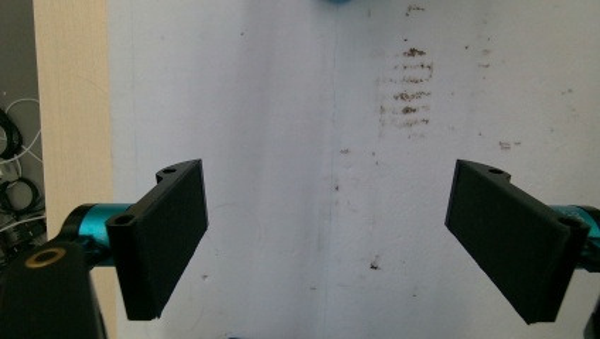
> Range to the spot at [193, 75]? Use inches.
10.5 inches
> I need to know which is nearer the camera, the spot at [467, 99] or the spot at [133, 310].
the spot at [133, 310]
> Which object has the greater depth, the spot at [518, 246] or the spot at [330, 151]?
the spot at [330, 151]
